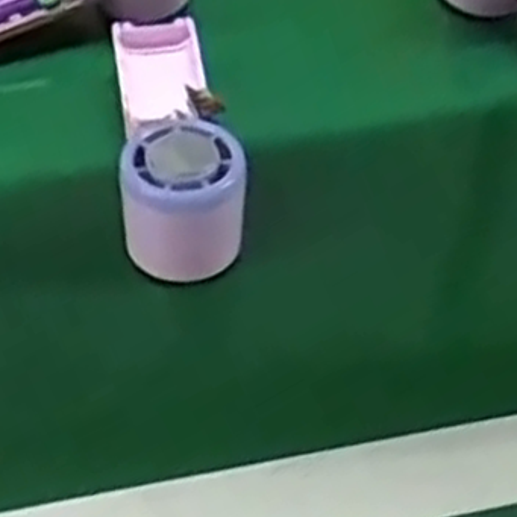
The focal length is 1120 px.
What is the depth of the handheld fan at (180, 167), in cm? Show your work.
Edges: (175, 20), (188, 284)
Actual size: about 13.1 cm
Apparent size = sqrt((188 - 175)^2 + (284 - 20)^2) = 264 px
Distance from the camera = focal length * actual size / apparent size = 1120 * 13.1 / 264 = 55.6 cm
